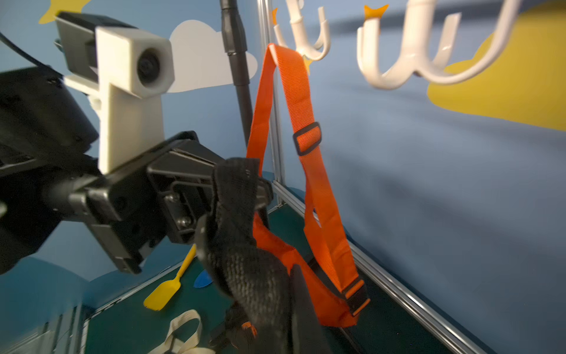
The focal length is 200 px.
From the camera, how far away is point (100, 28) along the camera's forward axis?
0.317 feet

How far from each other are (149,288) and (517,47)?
0.985 m

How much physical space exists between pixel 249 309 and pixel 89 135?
0.193m

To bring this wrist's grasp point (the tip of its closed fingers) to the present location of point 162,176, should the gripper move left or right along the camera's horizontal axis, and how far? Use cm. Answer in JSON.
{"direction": "left", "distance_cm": 8.2}

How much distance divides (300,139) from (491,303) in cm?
47.9

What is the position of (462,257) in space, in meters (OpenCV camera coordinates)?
(0.354, 0.161, 0.390)

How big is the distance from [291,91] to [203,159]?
13.3 cm

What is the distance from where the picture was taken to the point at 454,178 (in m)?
0.359

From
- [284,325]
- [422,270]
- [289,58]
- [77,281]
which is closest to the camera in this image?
[284,325]

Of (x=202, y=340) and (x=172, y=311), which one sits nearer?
(x=202, y=340)

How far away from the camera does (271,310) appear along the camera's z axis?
0.067 meters

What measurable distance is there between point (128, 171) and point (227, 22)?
9.36 inches

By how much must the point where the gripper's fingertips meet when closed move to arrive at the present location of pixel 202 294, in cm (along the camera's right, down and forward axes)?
(-25.2, 31.1, 52.2)

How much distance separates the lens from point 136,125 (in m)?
0.130

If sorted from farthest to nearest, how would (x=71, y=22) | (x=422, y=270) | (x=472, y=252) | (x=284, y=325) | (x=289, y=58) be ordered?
(x=422, y=270), (x=472, y=252), (x=289, y=58), (x=71, y=22), (x=284, y=325)

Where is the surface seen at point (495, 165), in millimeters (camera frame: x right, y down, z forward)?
(333, -6, 309)

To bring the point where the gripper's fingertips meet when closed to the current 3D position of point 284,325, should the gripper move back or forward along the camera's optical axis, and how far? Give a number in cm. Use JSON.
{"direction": "back", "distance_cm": 3.2}

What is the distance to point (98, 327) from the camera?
0.557 metres

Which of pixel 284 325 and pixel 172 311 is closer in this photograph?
pixel 284 325

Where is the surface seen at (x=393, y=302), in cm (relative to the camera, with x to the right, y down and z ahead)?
(30.7, 34.1, 54.6)

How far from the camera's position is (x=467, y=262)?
38.5 centimetres

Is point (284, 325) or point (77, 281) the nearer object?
point (284, 325)

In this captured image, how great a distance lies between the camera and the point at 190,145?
6.01 inches

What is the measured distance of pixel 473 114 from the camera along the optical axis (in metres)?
0.311

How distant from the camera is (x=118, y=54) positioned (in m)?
0.098

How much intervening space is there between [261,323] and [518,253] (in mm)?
473

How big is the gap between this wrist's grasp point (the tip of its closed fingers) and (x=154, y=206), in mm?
103
